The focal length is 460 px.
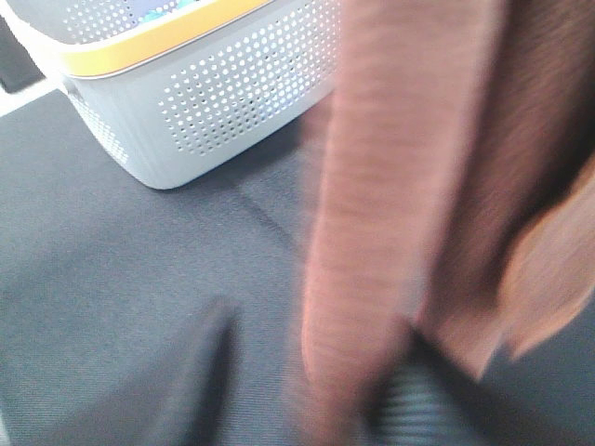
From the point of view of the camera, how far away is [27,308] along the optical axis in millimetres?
474

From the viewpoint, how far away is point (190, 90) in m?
0.47

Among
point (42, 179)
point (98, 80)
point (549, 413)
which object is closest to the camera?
point (549, 413)

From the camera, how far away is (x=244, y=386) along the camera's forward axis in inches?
15.45

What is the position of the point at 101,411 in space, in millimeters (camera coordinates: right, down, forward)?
(-166, 173, 397)

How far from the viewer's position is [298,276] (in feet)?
1.49

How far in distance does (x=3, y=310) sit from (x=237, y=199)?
0.860 feet

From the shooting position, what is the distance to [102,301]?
1.533 feet

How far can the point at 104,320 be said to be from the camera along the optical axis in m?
0.45

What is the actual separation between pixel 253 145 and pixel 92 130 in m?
0.19

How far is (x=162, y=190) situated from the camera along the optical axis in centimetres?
55.7

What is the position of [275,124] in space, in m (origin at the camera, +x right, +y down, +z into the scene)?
(-0.028, -0.103, 0.585)

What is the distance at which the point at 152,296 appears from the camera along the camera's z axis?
46.3cm

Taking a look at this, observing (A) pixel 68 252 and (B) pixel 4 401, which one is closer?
(B) pixel 4 401

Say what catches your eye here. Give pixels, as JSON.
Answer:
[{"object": "towel", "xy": [390, 186]}]

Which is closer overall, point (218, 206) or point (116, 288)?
point (116, 288)

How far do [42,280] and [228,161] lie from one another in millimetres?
240

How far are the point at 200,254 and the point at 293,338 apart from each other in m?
0.14
